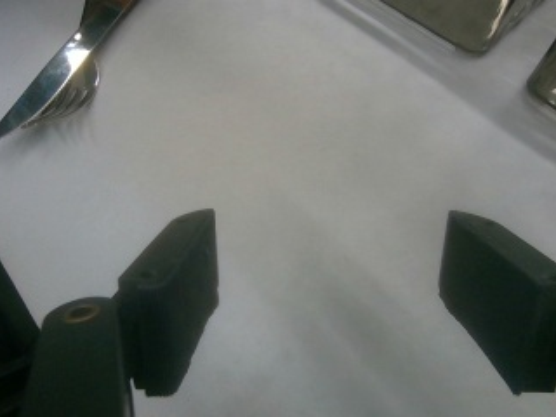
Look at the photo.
Which object, point [75, 186] or point [218, 367], has more distance to the camera?
[A] point [218, 367]
[B] point [75, 186]

[B] point [75, 186]

Measure how far point [230, 94] and point [172, 282] are from each other.
[A] 23 centimetres
[B] 34 centimetres
[C] 15 centimetres

[C] 15 centimetres

how far between point [75, 186] and point [508, 266]
[A] 57 centimetres
[B] 33 centimetres
[C] 19 centimetres
[D] 11 centimetres

[C] 19 centimetres

Estimate the extra distance from the camera to point [230, 94] compared with point [508, 266].
[A] 37 centimetres
[B] 13 centimetres
[C] 61 centimetres
[D] 22 centimetres

[B] 13 centimetres

Assess if point [4, 332] is at a larger distance from the camera than point [172, 282].
[A] Yes
[B] No

[A] Yes

How far does point [334, 397] lie from the point of view of this shot?
[A] 14 centimetres
[B] 9 centimetres

[A] 14 centimetres

